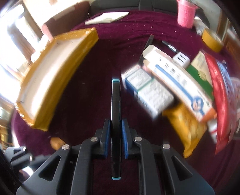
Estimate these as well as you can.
Relative to the camera, the spot at pixel (161, 88) sits at a depth of 10.4 centimetres.
From where the picture was taken, the blue-tip marker at pixel (115, 105) is about 11.9 centimetres away.
The camera sees the red worktop at pixel (90, 75) at a depth of 18.5 centimetres.
The Euclidean distance from the red worktop at pixel (90, 75) to the spot at pixel (158, 143) measures 17.7 centimetres.
In this image, the depth of the spot at pixel (169, 97) is roughly 9.8 centimetres.
